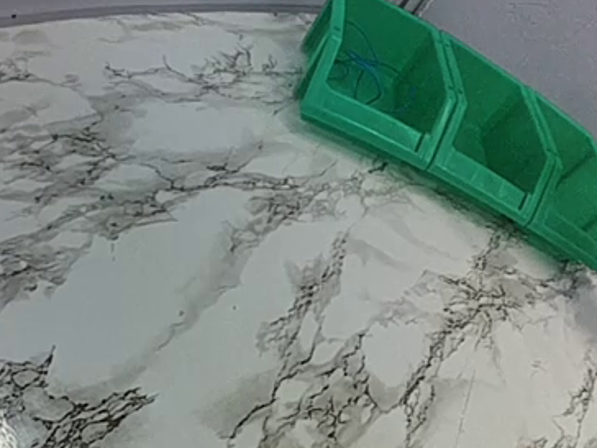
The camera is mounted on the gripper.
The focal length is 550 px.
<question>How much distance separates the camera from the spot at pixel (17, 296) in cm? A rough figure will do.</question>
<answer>26 cm</answer>
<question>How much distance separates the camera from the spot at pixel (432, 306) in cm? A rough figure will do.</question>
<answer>41 cm</answer>
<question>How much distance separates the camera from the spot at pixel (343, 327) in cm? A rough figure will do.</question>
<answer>36 cm</answer>
